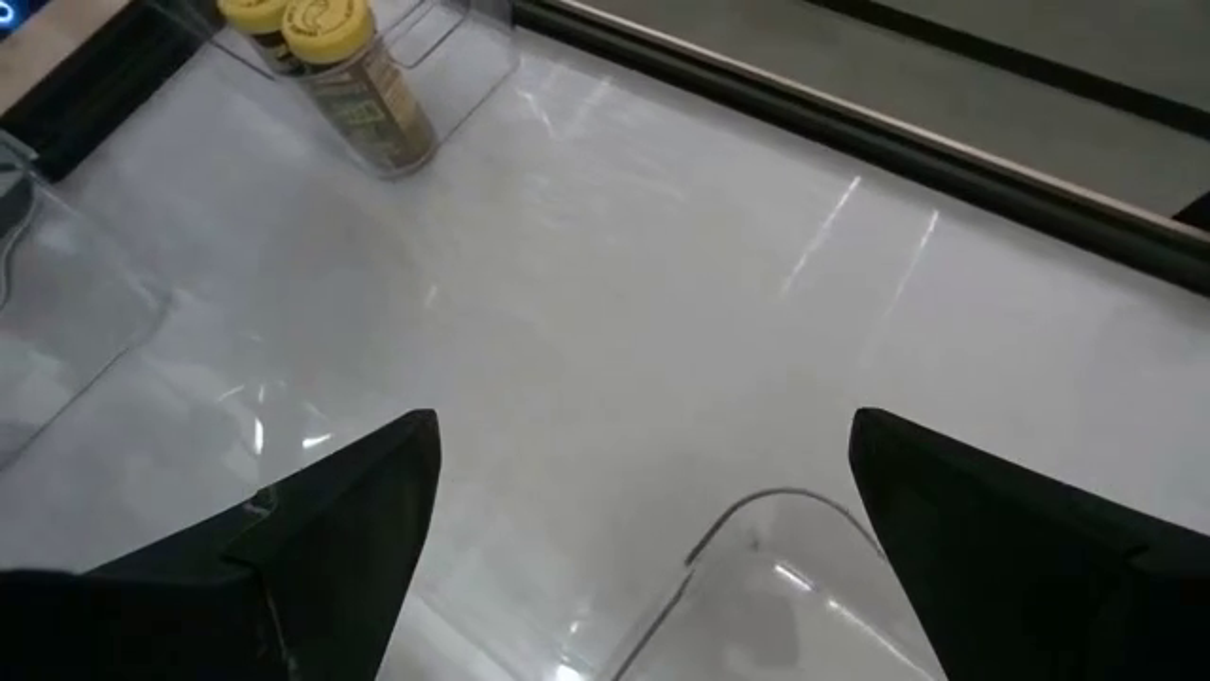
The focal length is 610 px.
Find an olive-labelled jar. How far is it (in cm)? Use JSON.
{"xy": [354, 86], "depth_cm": 35.4}
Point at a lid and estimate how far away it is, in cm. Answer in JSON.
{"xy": [333, 44], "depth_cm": 32.8}
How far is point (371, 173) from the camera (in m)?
0.43
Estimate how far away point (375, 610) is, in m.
0.08
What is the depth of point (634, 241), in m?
0.39
